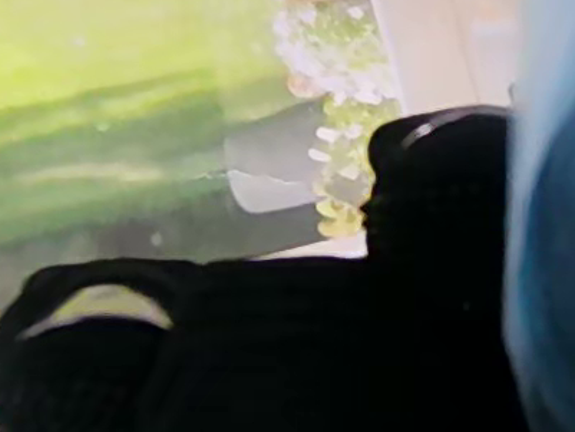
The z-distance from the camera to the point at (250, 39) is 0.419 m.
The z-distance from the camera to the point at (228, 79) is 0.414 m.
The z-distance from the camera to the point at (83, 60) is 0.407 m.
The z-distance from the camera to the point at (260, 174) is 0.409 m.
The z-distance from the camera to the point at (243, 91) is 0.414 m.
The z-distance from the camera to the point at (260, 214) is 0.406 m.
